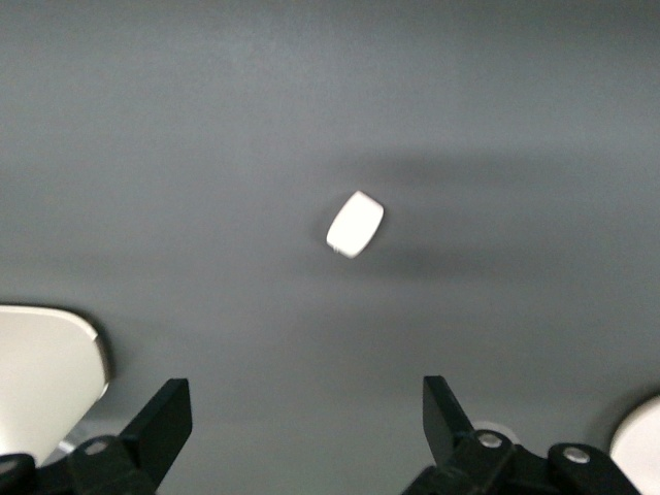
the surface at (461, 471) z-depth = 9.0 centimetres.
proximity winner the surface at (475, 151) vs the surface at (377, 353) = The surface at (475, 151).
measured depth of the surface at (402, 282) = 44.7 centimetres.
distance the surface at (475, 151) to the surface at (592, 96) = 11.3 centimetres.
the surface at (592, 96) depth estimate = 36.9 centimetres.
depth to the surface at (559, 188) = 40.1 centimetres.
